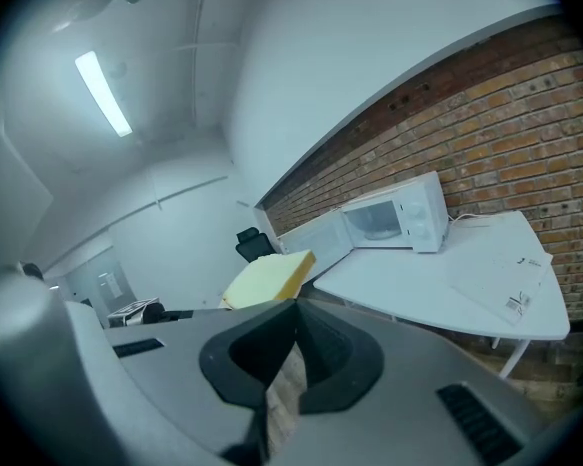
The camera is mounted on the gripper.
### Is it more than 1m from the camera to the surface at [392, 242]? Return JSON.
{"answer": false}

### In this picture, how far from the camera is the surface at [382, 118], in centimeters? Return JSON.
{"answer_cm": 57.4}

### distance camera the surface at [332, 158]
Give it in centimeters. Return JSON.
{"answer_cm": 97.7}

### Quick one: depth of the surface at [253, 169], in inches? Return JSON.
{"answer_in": 73.8}

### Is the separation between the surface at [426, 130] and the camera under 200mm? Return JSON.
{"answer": false}

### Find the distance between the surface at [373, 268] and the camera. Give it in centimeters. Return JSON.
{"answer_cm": 52.0}

